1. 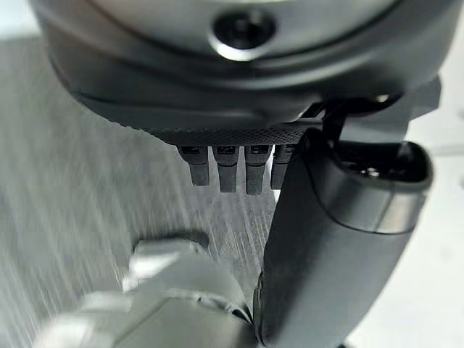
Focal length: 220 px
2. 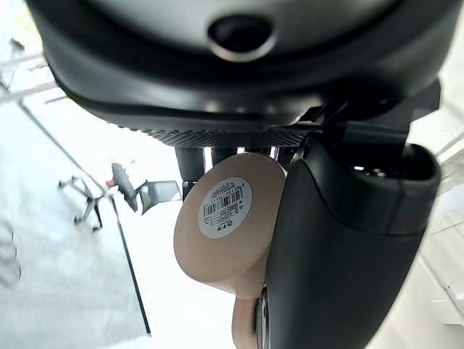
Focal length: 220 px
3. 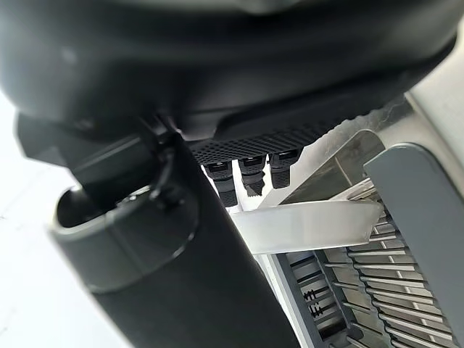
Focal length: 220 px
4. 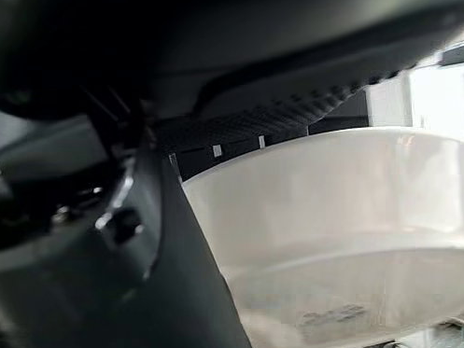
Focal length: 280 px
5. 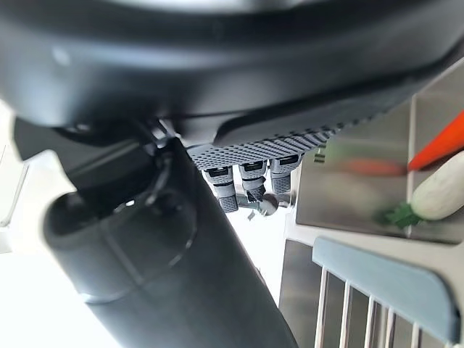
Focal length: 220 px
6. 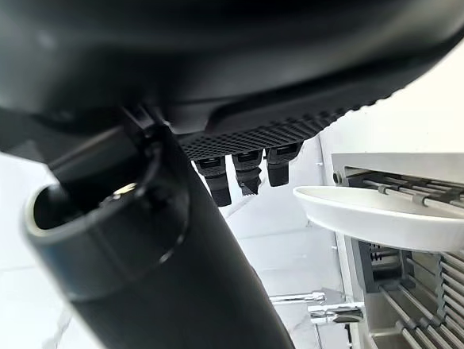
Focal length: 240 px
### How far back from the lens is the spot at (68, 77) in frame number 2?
Approximately 5.2 cm.

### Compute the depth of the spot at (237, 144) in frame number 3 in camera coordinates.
About 8.1 cm from the camera.

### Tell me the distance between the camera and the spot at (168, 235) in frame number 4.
It's roughly 6.2 cm from the lens.

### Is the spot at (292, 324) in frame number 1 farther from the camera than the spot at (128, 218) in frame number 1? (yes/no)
no

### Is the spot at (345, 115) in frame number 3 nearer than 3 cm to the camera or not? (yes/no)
no

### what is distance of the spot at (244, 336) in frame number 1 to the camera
The camera is 11.1 cm from the spot at (244, 336) in frame number 1.

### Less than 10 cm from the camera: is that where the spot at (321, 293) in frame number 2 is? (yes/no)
yes

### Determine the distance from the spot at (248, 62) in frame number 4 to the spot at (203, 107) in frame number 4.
Straight line: 1.6 cm.

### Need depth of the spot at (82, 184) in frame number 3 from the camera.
Its depth is about 5.5 cm.

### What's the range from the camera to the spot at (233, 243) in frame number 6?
Somewhere near 7.3 cm.

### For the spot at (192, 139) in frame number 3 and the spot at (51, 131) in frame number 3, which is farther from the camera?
The more distant is the spot at (192, 139) in frame number 3.

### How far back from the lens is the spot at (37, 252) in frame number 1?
49.2 cm from the camera.

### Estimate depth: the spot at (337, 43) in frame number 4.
Depth: 6.4 cm.

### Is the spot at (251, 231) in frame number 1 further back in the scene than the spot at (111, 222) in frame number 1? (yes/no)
yes

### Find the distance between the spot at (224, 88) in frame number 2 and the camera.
I'd say 5.0 cm.

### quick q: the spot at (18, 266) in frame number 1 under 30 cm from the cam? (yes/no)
no

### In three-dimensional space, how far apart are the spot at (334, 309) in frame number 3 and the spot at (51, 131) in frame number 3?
My estimate is 45.6 cm.

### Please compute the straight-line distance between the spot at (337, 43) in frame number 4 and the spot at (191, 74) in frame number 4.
They're about 3.3 cm apart.

